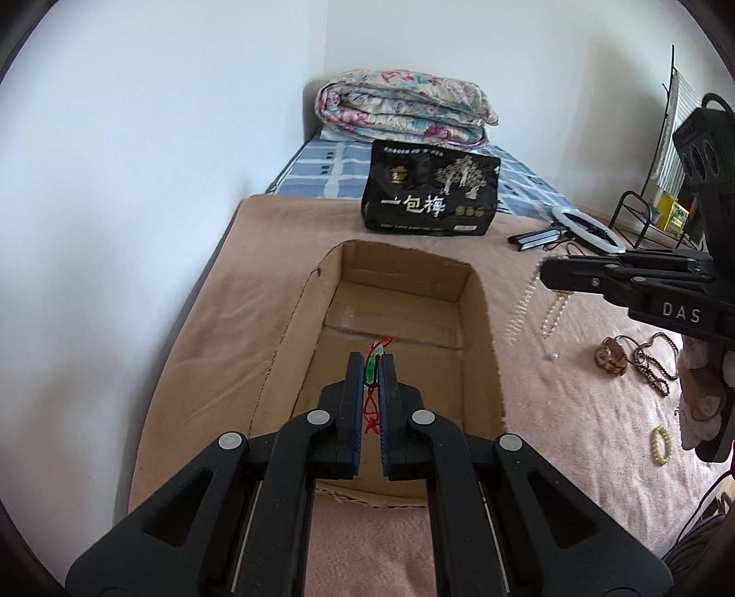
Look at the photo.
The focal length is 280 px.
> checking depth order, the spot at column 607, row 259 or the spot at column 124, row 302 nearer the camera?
The spot at column 607, row 259
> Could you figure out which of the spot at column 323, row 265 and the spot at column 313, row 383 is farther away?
The spot at column 323, row 265
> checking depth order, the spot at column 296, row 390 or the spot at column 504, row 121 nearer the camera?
The spot at column 296, row 390
